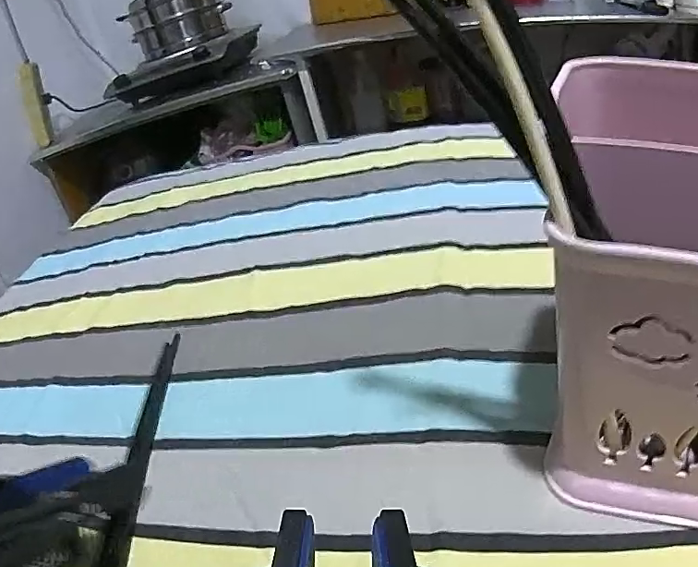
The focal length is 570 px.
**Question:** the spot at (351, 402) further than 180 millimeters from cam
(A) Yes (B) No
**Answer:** A

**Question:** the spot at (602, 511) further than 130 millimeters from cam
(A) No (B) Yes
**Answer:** B

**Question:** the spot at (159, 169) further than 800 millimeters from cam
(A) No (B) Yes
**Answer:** B

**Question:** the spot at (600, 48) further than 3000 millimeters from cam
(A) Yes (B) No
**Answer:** B

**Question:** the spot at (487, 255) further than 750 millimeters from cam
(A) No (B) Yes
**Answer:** A

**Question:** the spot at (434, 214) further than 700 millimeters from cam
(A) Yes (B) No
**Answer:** B

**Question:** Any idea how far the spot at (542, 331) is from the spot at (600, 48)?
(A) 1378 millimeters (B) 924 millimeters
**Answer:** A

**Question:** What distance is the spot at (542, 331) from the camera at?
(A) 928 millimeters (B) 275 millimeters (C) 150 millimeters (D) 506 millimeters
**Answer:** B

